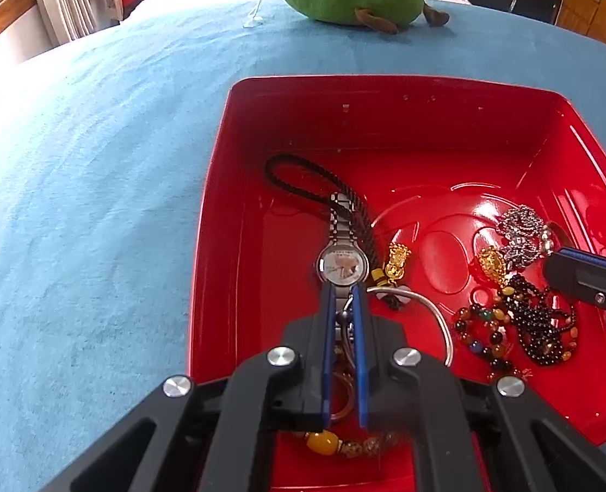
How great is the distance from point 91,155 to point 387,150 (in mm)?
265

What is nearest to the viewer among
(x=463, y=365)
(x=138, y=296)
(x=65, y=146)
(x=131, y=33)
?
(x=463, y=365)

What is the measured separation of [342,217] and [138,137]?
0.652 ft

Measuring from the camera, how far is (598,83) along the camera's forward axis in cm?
31.0

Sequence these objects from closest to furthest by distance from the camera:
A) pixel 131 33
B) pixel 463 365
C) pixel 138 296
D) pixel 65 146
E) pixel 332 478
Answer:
pixel 332 478 < pixel 463 365 < pixel 138 296 < pixel 65 146 < pixel 131 33

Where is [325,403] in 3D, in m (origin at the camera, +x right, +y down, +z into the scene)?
(0.004, 0.038, 0.073)

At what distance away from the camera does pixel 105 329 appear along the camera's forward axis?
183 mm

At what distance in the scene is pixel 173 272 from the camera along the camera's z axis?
201mm

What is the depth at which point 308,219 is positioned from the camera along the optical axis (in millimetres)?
215

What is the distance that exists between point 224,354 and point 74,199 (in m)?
0.20

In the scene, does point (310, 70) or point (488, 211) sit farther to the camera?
point (310, 70)

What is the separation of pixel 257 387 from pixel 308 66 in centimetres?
31.2

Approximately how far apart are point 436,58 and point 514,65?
11.6 cm

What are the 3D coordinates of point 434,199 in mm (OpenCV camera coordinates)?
(92, -32, 220)

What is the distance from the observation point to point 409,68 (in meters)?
0.30

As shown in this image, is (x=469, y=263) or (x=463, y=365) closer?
(x=463, y=365)

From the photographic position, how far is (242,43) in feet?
1.10

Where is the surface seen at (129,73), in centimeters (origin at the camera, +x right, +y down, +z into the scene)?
(-21.8, -19.9, 32.8)

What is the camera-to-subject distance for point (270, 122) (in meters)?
0.22

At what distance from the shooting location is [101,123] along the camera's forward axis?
0.28 meters

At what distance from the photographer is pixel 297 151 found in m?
0.24

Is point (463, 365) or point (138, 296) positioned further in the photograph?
point (138, 296)

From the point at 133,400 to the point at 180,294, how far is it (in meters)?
0.07
